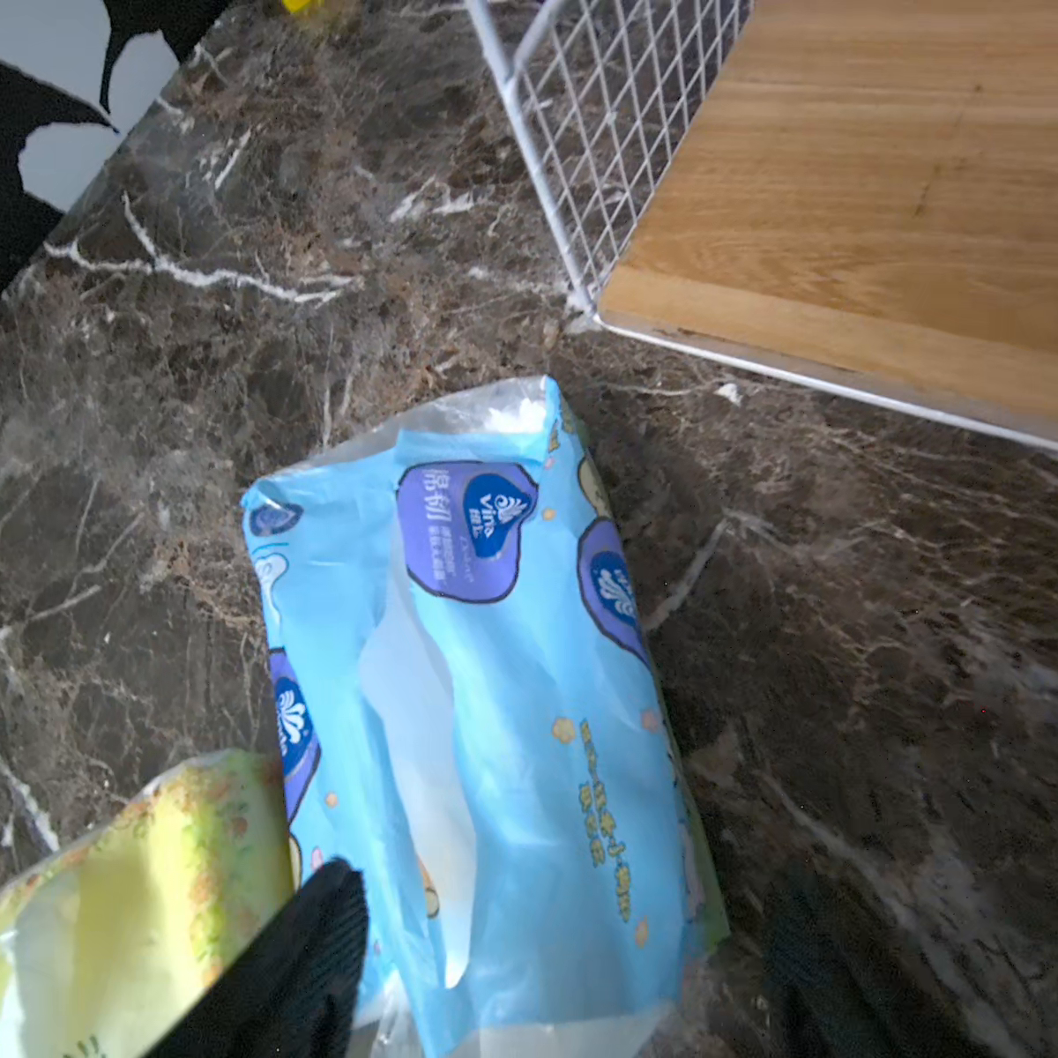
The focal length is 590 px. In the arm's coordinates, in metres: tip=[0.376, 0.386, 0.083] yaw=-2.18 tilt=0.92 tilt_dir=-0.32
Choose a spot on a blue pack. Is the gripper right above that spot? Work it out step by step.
Blue pack: at (496, 686)
Spot straight below the gripper: (599, 872)
Gap right in the picture ~ -0.021 m
Gap up in the picture ~ 0.033 m
Picture right, in the arm's axes = (cos(yaw), sin(yaw)) = (cos(-2.18), sin(-2.18)) = (-0.572, -0.820)
Picture up, in the arm's axes = (-sin(yaw), cos(yaw)) = (0.820, -0.572)
Move = gap right * picture right + gap up * picture up = -0.021 * (-0.572, -0.820) + 0.033 * (0.820, -0.572) = (0.039, -0.002) m
Goal = tip + move = (0.376, 0.386) + (0.039, -0.002) = (0.415, 0.384) m
Length of the move = sqrt(0.039**2 + (-0.002)**2) = 0.039 m
Lined up (within 0.02 m)? 0.039 >= 0.02, so no
